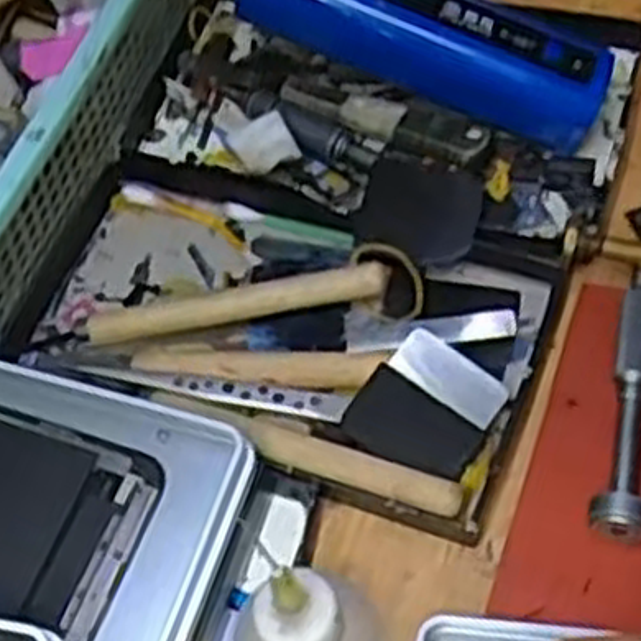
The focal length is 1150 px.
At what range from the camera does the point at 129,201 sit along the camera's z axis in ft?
1.38

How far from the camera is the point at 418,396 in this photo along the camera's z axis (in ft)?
1.18

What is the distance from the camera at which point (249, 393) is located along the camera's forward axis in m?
0.37

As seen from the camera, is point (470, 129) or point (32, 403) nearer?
point (32, 403)

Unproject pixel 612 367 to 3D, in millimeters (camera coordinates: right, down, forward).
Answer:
(90, 14, 363)

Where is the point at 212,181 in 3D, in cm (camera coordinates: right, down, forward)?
(-3.9, -5.1, 41.4)

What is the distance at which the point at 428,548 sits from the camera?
349 millimetres

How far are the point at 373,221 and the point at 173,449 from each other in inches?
4.36

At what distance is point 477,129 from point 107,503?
0.598 ft

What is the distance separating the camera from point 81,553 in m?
0.33

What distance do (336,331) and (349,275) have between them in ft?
0.07

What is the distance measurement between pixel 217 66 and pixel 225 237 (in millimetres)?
80

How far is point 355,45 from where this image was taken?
15.64 inches

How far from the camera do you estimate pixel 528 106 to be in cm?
39.7

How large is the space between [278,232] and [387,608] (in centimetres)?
13.9

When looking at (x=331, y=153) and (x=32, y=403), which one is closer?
(x=32, y=403)

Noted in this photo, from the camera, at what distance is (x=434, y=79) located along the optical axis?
15.71 inches

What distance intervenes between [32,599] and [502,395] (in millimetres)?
151

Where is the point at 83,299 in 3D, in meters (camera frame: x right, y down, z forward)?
(-0.085, -0.008, 0.409)

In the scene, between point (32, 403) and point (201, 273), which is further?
point (201, 273)

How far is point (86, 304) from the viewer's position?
407 millimetres
